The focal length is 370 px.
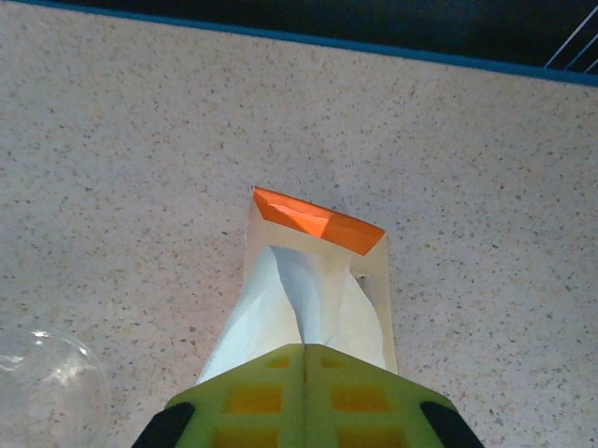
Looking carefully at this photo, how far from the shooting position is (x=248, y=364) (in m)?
0.078

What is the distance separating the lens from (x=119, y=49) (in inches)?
12.46

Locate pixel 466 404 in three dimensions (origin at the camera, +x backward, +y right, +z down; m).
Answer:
(-0.235, 0.108, 0.115)

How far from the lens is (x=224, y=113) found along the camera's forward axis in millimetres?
299

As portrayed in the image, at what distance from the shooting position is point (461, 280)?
0.855 feet

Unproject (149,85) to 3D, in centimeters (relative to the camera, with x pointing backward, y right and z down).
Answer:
(-30.5, -12.7, -12.0)

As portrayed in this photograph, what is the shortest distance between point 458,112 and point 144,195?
262mm

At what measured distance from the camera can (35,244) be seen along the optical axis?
0.260 m

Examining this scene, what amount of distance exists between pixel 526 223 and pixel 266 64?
9.71 inches

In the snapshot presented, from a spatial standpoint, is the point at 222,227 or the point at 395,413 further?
the point at 222,227

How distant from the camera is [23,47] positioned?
315 mm

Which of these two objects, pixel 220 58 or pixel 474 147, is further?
pixel 220 58

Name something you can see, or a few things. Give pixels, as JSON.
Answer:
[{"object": "white coffee filter", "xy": [276, 309]}]

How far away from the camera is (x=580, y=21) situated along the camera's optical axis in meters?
0.293

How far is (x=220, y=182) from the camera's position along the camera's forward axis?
0.916 ft

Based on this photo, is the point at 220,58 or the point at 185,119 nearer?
the point at 185,119

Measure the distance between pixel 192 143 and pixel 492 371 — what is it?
0.897ft

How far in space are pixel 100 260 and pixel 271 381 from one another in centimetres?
23.1
